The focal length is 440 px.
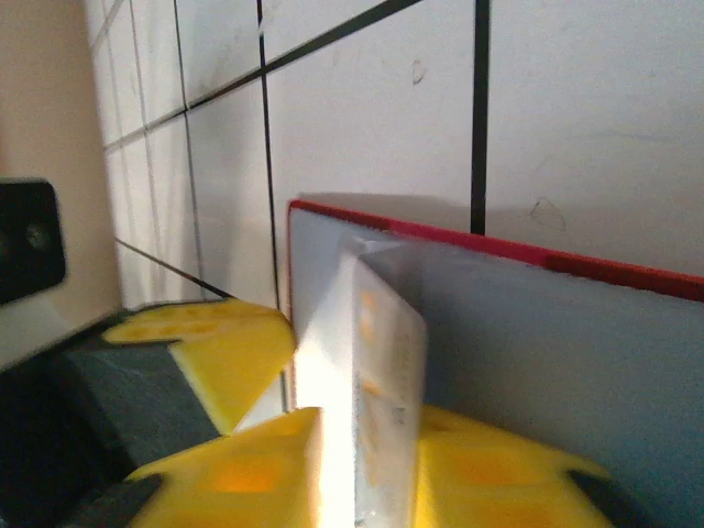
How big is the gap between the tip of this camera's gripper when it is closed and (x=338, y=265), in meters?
0.050

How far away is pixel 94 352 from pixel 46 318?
0.056m

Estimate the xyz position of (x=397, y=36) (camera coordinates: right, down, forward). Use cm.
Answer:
(1.1, -5.7, 10.6)

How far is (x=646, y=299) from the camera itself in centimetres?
6.8

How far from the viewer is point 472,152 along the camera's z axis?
0.308 ft

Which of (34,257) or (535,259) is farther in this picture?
(34,257)

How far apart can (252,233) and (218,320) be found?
5.1 cm

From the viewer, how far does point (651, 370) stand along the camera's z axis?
67 mm

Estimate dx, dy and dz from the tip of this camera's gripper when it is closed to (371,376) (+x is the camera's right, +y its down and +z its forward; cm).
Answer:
(0.2, -1.1, 0.2)

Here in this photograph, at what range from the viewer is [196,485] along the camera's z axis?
6.4cm

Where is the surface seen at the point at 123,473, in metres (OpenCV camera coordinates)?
(-0.079, 0.071, 0.149)

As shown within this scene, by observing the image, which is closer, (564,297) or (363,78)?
(564,297)

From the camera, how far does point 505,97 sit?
86 millimetres

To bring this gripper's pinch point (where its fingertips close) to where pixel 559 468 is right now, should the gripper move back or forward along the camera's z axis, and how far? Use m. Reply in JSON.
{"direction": "back", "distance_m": 0.029}

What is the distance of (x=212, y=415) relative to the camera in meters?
0.136

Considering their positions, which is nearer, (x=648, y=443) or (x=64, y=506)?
(x=648, y=443)

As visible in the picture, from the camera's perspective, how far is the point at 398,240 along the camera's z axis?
0.108 meters

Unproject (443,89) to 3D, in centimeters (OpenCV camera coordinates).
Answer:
(2.1, -4.0, 9.8)

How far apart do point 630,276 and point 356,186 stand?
0.076 m

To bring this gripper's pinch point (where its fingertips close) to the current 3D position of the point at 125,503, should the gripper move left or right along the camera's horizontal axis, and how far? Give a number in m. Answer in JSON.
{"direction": "left", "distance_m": 0.033}

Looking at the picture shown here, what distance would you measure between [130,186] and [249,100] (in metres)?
0.270

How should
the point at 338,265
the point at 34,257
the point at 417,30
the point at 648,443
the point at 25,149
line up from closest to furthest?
the point at 648,443, the point at 417,30, the point at 338,265, the point at 34,257, the point at 25,149

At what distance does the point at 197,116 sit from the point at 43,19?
1.409 ft

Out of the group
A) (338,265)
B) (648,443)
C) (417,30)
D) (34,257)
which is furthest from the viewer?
(34,257)

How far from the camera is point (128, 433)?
0.143 m

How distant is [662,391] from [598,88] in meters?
0.050

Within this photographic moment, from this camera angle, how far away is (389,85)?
11.1 centimetres
